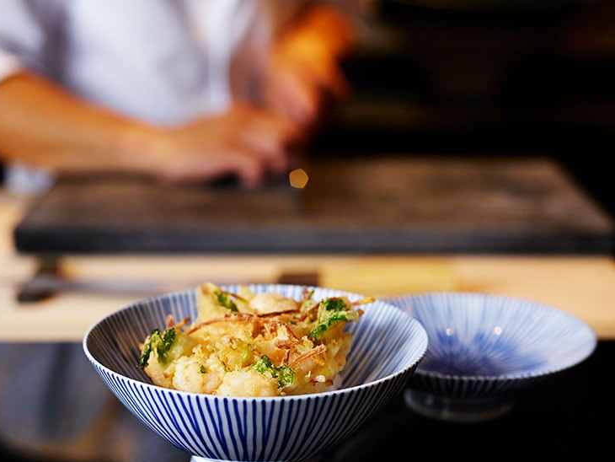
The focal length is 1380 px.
Q1. I'm curious how long the dark cutting board at [329, 211] is. Measure in millimeters.
A1. 424 millimeters.

Q2. Out of the dark cutting board at [329, 211] and the bowl at [259, 423], which one is the farther away?
A2. The dark cutting board.

